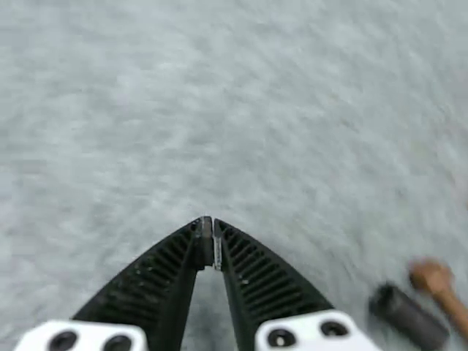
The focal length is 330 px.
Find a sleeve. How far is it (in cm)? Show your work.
Position in the image: (406, 317)
Edge pixels: (399, 332), (418, 305)
Span in the image = sqrt((418 - 399)**2 + (332 - 305)**2) = 33 px
Physical span ~ 1.6 cm
Distance = focal length * physical span / span in the image = 330 * 1.6 / 33 = 16.0 cm
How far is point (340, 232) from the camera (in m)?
0.17
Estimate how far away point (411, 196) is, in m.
0.18
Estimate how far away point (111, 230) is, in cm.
14.6
